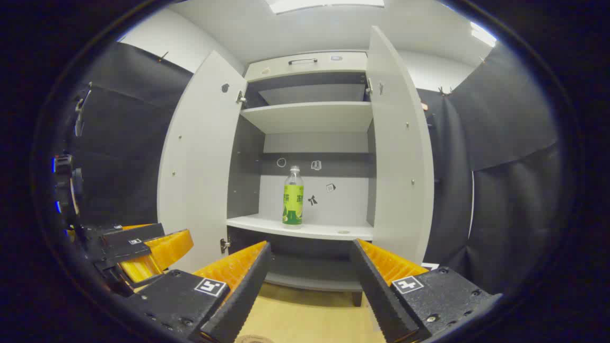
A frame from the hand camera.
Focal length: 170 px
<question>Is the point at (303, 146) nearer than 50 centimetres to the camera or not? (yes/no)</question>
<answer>no</answer>
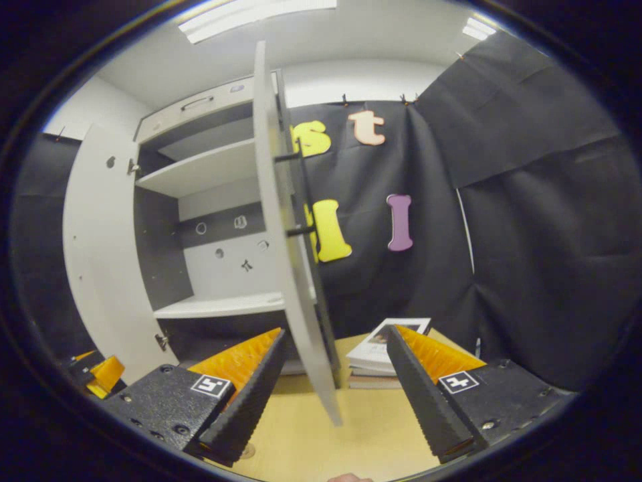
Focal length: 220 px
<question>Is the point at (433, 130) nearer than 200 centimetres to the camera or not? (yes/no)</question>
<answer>yes</answer>
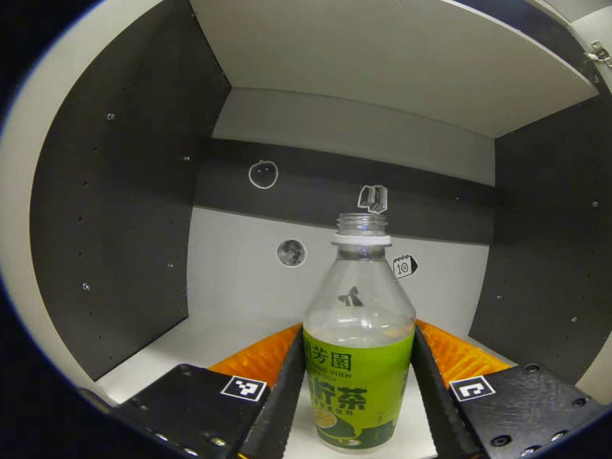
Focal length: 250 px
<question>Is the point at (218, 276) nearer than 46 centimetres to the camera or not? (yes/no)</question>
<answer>yes</answer>
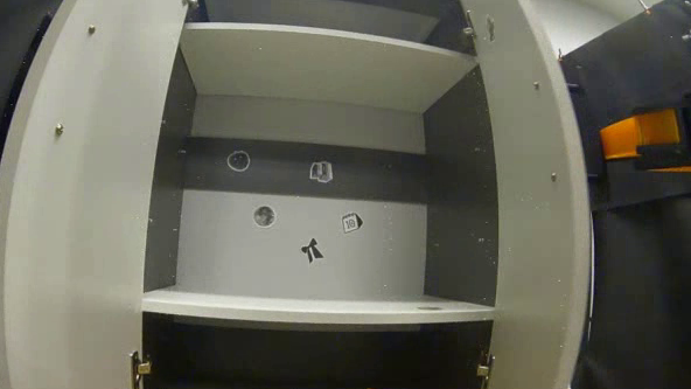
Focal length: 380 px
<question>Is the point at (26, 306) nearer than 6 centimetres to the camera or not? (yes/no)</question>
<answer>no</answer>
